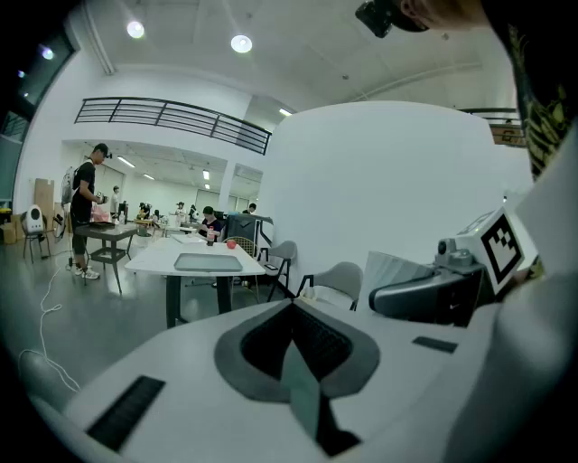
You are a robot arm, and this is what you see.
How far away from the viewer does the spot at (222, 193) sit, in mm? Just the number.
3036
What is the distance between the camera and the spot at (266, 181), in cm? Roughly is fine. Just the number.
307
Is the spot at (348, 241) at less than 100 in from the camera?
Yes
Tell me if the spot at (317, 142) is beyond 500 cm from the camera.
No
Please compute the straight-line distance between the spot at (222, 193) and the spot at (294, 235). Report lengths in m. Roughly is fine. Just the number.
2.24
